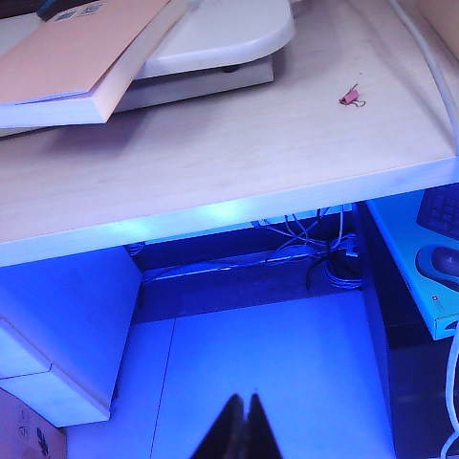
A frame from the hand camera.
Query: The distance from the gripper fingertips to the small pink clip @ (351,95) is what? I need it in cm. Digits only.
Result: 33.5
